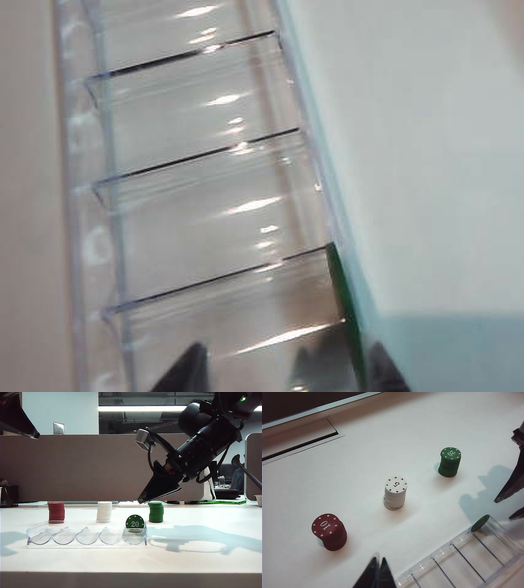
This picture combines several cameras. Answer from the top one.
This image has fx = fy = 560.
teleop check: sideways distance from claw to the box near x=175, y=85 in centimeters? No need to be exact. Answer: 6 left
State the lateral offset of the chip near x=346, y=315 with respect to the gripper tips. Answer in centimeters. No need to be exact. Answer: 1 right
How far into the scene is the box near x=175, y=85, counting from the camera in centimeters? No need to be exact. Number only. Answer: 21
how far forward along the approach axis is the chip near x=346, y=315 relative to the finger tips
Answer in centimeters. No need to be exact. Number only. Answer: 4
